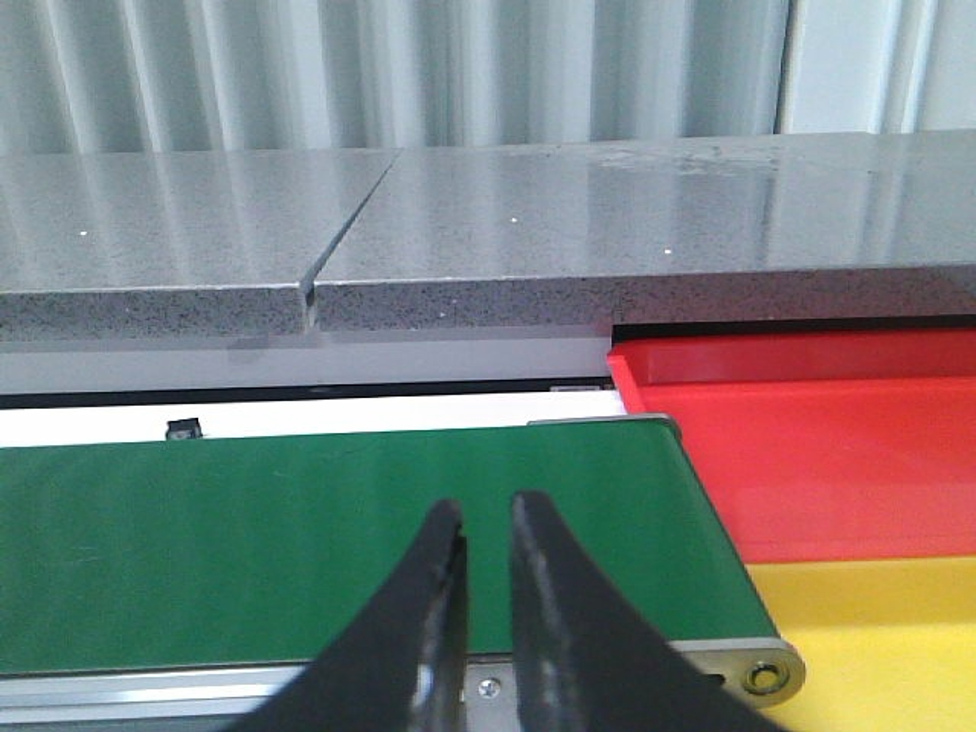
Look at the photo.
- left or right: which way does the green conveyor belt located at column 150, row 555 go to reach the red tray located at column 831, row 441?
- Right
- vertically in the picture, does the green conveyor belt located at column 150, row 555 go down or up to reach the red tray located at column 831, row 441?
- Up
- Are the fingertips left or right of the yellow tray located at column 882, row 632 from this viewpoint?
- Left
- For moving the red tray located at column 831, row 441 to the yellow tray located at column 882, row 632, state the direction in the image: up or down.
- Down
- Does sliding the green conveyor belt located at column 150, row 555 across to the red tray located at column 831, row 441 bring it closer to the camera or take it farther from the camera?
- Farther
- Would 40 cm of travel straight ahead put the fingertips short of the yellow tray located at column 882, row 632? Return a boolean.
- False
